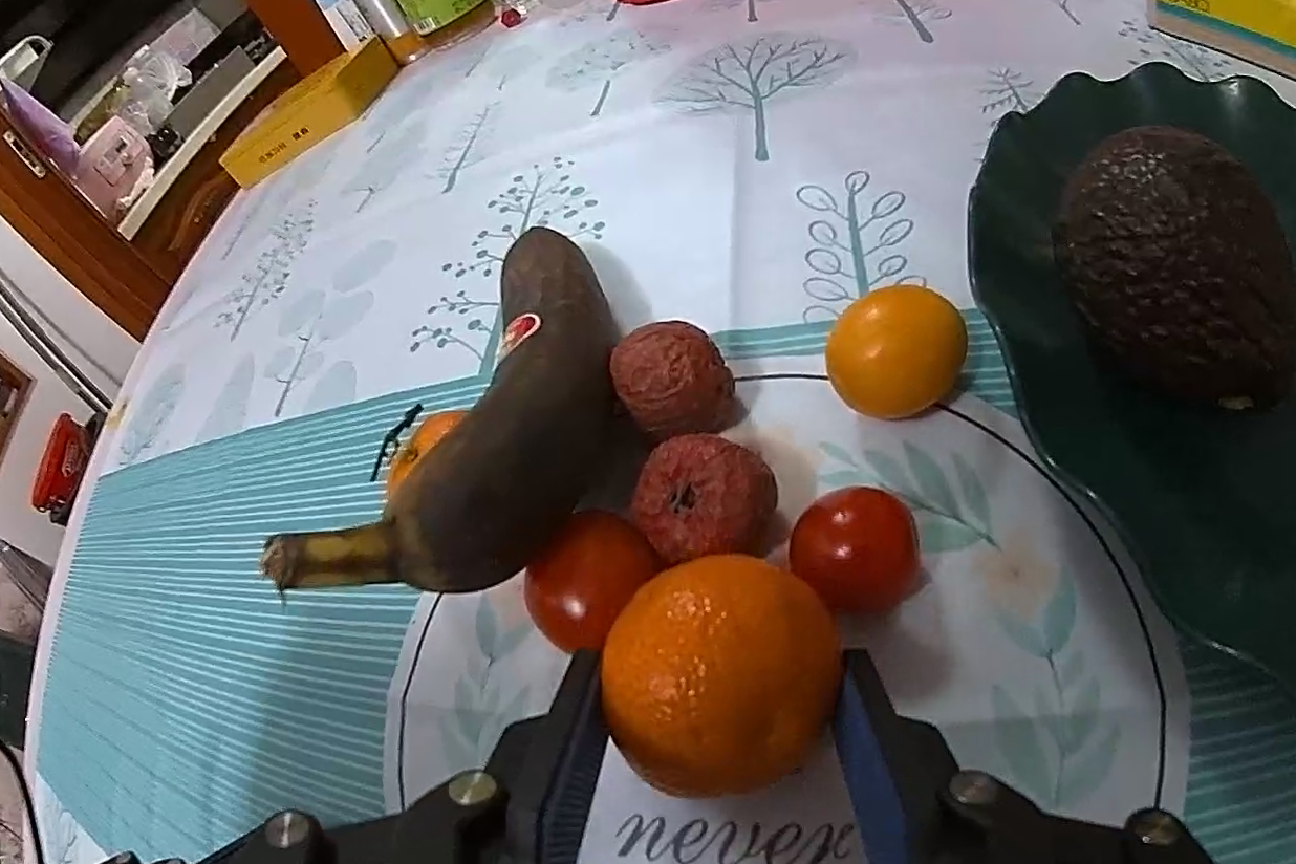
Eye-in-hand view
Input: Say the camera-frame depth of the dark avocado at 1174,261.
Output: Depth: 9.9cm.
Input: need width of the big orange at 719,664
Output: Something like 4.1cm.
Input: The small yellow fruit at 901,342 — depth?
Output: Looks like 13.7cm.
